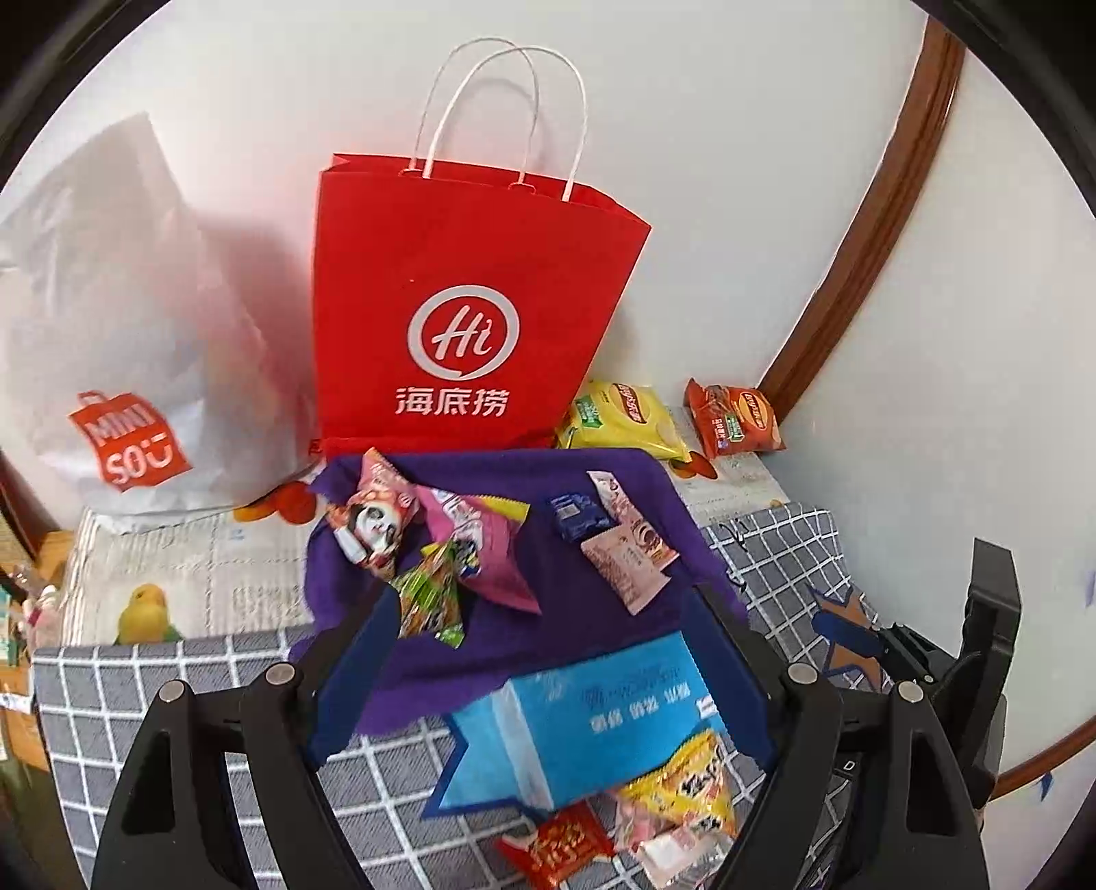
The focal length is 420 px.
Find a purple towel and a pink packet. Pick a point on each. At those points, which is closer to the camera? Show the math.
Purple towel: at (583, 622), depth ~ 32.8 cm
Pink packet: at (610, 492), depth ~ 41.7 cm
Compare the depths: 32.8 < 41.7
Closer to the camera: purple towel
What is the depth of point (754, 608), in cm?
38.4
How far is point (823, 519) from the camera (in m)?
0.54
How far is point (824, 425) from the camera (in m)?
0.60
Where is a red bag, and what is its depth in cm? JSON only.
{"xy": [466, 295], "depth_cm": 27.3}
